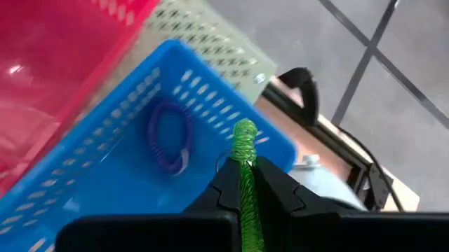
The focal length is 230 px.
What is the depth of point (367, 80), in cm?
142.7
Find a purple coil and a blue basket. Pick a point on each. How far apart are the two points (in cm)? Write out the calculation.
Purple coil: at (175, 166), depth ≈ 16.9 cm
Blue basket: at (99, 177), depth ≈ 15.3 cm
Difference in the image plane ≈ 4.9 cm
Depth difference = 16.9 - 15.3 = 1.6 cm
Total distance = sqrt(difference in the image plane^2 + depth difference^2) = sqrt(4.9^2 + 1.6^2) = 5.2 cm
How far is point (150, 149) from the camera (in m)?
0.167
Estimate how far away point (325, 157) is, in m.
0.381
